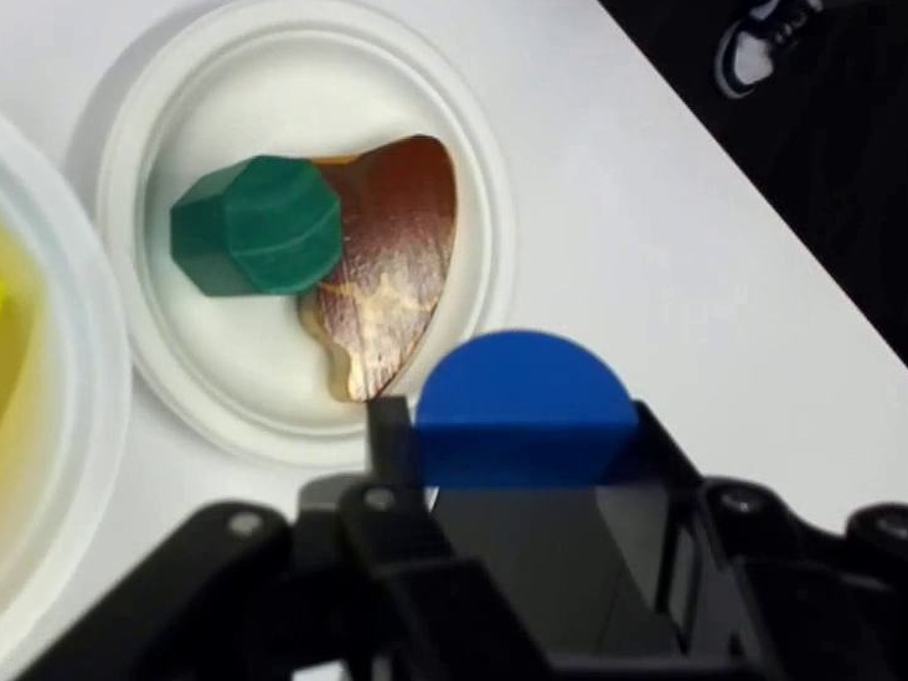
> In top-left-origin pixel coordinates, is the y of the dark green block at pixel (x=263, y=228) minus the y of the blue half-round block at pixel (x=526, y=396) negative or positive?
Negative
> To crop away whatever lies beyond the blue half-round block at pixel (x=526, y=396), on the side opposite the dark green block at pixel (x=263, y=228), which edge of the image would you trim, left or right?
Right
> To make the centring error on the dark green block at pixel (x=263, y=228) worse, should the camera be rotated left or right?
Right
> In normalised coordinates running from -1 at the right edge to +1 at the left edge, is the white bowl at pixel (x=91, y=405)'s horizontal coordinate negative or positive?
Positive
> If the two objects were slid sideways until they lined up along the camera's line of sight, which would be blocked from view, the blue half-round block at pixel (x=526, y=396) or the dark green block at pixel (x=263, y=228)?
The dark green block
